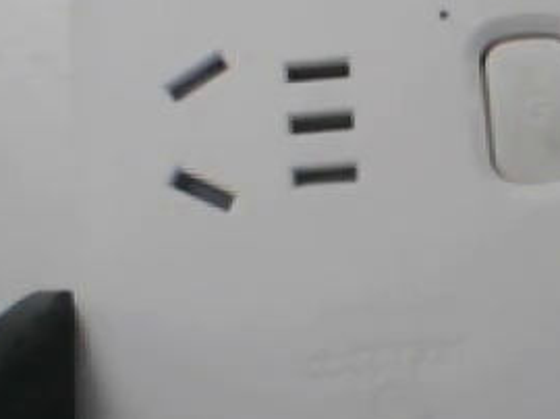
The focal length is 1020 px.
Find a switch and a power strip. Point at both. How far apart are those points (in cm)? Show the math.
Switch: pixel (529, 73), depth ≈ 11.5 cm
Power strip: pixel (386, 285), depth ≈ 11.1 cm
Gap across the image ≈ 2.8 cm
Depth gap = 11.5 - 11.1 = 0.4 cm
Distance = sqrt(gap across the image^2 + depth gap^2) = sqrt(2.8^2 + 0.4^2) = 2.8 cm
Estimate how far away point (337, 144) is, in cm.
11.4
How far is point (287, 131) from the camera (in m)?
0.114
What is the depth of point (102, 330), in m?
0.111
